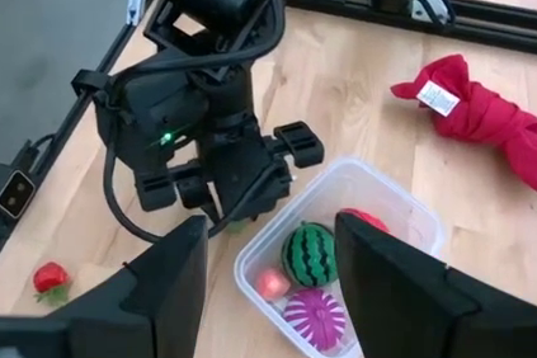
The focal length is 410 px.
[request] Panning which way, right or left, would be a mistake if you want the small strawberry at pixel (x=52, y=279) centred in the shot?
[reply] right
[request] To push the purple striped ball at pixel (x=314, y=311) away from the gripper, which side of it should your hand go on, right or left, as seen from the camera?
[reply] left
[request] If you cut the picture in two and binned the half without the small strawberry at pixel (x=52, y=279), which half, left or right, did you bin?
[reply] right
